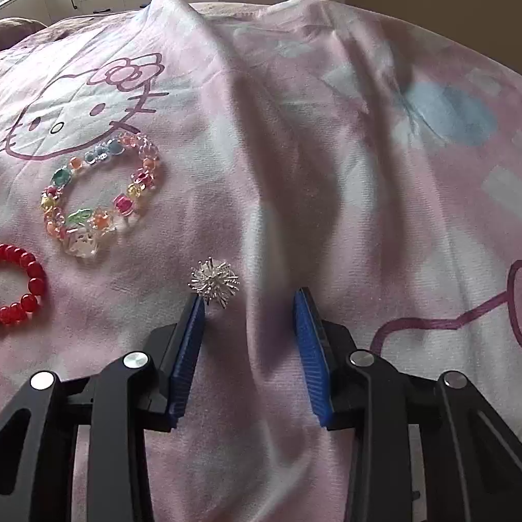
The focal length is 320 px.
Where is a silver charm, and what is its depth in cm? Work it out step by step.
Location: (214, 279)
Edges: (198, 266), (231, 296)
Span in the image = sqrt((231 - 198)**2 + (296 - 266)**2) = 45 px
Real span ~ 1.9 cm
Depth = focal length * real span / span in the image = 320 * 1.9 / 45 = 13.5 cm
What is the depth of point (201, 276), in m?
0.129
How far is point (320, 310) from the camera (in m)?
0.118
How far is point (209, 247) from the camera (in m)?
0.138
